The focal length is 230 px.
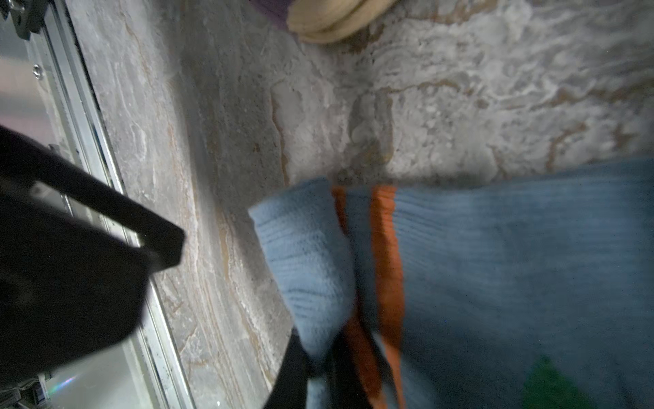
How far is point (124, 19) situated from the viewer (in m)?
0.153

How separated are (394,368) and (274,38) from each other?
13.4 cm

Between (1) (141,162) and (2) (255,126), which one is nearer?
(2) (255,126)

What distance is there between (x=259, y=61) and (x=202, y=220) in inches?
3.63

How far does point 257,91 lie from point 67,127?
234 mm

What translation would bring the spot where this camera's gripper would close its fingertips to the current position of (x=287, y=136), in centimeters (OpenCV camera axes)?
(-1.2, -7.8, 1.1)

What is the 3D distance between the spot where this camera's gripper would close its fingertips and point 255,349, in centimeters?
6.4

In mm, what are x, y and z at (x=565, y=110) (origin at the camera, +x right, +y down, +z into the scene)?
(68, -23, 62)

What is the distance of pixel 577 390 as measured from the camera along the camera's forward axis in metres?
0.062

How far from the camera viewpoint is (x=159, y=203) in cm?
16.4

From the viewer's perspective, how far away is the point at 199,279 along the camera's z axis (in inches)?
6.07

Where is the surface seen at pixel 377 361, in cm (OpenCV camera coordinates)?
(2.3, 5.7, 8.6)

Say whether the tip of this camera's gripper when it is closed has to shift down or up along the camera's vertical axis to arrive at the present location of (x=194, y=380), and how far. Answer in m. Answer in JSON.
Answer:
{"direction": "down", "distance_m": 0.079}

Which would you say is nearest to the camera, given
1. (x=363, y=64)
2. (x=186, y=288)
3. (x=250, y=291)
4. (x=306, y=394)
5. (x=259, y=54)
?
(x=306, y=394)

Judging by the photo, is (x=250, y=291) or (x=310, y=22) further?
(x=250, y=291)

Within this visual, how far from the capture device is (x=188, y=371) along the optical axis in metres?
0.178

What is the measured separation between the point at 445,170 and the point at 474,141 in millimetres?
11

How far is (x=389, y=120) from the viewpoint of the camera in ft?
0.274

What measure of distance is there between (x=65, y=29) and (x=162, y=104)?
14.6 cm

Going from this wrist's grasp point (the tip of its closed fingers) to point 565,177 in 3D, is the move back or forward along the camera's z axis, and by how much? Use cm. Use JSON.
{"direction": "back", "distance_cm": 3.5}

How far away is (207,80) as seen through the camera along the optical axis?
124 millimetres

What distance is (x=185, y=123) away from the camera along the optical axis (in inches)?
5.43

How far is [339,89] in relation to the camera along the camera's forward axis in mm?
91

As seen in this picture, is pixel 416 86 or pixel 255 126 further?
pixel 255 126

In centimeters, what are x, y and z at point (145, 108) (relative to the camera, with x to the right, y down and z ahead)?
(-11.6, -5.8, 15.6)

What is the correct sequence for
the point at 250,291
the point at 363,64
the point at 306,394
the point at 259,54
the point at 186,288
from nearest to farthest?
1. the point at 306,394
2. the point at 363,64
3. the point at 259,54
4. the point at 250,291
5. the point at 186,288

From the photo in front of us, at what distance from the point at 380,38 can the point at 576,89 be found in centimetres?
5.7
